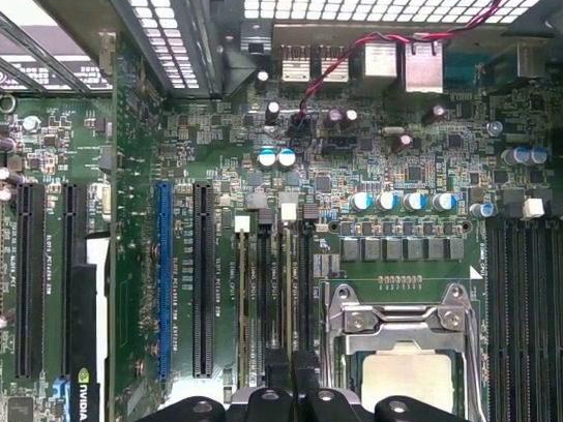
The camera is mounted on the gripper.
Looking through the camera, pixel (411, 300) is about 204 mm away.
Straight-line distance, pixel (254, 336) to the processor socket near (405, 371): 73 mm.
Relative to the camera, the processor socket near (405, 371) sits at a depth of 195 mm.
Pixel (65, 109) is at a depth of 194 mm.
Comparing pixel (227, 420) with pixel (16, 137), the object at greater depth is pixel (16, 137).
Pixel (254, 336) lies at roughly 195 mm from the camera.
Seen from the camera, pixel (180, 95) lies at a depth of 194 mm.
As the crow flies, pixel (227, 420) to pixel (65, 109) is 168 mm.
